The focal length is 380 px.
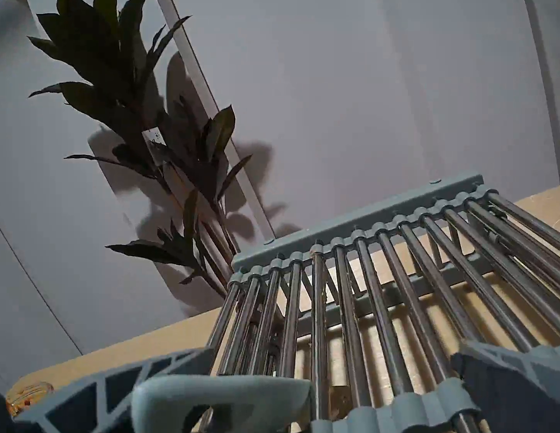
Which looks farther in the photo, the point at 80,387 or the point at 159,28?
the point at 159,28

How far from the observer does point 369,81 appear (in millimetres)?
1567

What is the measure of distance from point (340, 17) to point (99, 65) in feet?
3.022

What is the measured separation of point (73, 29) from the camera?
1117 millimetres

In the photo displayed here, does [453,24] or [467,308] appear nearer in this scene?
[467,308]

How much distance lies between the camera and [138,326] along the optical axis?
6.548 ft

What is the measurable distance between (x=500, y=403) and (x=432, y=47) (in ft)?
5.052

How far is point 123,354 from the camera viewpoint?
459 millimetres

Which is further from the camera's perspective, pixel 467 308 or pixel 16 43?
pixel 16 43

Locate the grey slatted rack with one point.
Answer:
(391, 294)

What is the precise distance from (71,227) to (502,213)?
1.991 m

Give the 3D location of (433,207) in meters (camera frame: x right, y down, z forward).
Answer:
(0.114, -0.008, 0.271)

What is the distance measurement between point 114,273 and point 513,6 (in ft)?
6.930

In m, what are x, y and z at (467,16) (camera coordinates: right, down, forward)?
(0.683, -0.771, 1.301)

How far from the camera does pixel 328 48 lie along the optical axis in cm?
154.8

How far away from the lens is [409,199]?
283 millimetres

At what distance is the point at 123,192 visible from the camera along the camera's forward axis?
160.6 centimetres

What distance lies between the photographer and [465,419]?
0.104m
